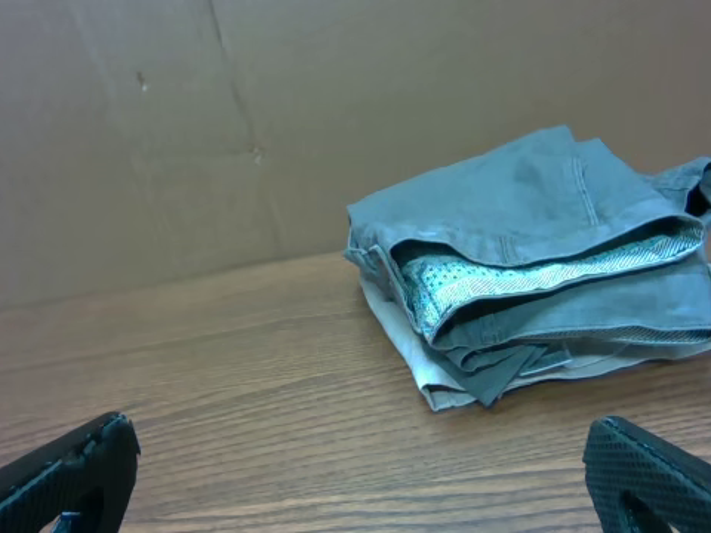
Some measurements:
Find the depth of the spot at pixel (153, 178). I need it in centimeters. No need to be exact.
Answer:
Close to 59 cm.
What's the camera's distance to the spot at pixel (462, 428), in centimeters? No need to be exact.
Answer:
Maybe 33 cm.
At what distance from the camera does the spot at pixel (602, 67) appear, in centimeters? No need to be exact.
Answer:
56 cm.
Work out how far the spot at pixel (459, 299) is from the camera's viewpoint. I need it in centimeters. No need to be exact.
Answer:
I'd say 30 cm.
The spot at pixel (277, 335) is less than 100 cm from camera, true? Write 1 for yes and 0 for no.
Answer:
1
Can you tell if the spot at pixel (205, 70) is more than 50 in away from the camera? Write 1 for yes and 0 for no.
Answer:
0
